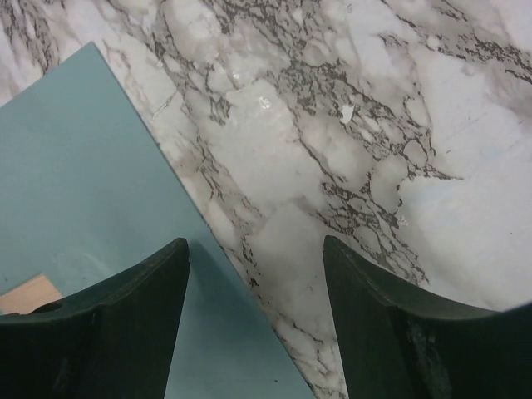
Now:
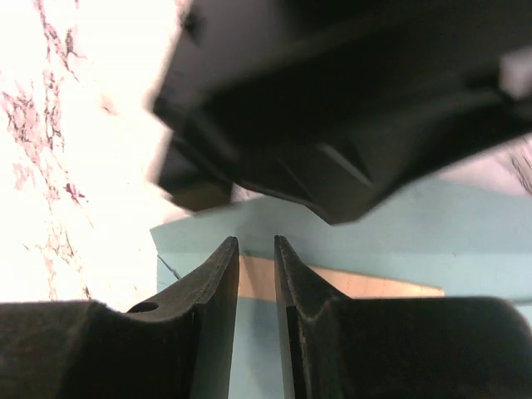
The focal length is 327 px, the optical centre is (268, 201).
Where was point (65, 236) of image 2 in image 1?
out of view
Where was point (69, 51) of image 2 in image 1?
out of view
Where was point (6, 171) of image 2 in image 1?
out of view
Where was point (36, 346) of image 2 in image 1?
on the gripper
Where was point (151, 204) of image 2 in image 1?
out of view
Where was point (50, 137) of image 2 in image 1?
out of view
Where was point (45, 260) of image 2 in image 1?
out of view
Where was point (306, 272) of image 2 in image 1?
on the gripper
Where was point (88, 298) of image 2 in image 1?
out of view
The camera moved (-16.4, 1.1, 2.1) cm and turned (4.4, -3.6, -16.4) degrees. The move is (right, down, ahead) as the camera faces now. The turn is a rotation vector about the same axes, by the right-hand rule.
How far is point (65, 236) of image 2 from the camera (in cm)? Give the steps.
Same point in image 1: out of view, so can't triangulate
Estimated depth ≈ 18.6 cm
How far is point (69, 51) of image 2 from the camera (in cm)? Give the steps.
Same point in image 1: out of view, so can't triangulate
Estimated depth ≈ 19.0 cm
